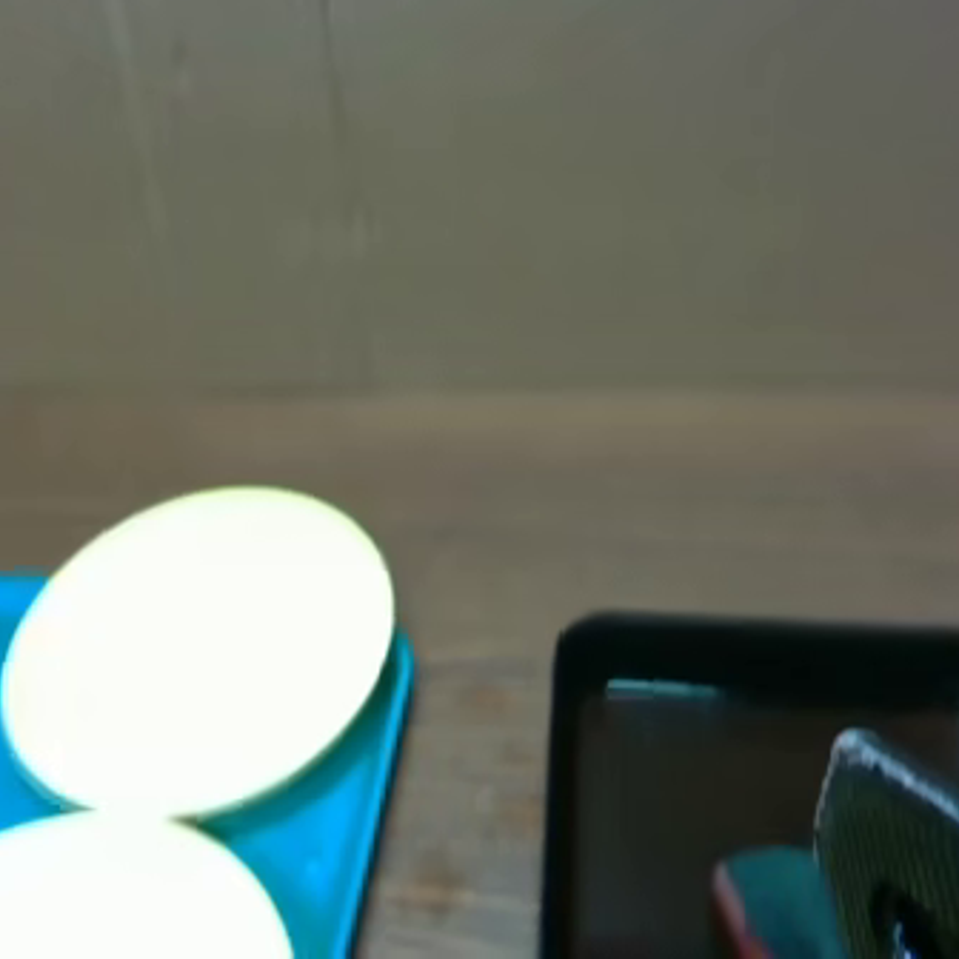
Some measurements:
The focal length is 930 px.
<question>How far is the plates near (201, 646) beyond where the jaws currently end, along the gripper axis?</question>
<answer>0.295 metres.</answer>
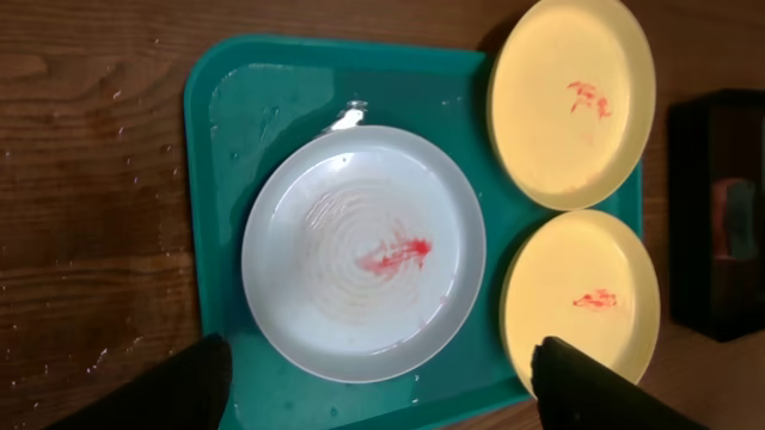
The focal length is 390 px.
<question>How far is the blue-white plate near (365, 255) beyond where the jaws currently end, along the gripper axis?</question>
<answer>0.181 metres.</answer>
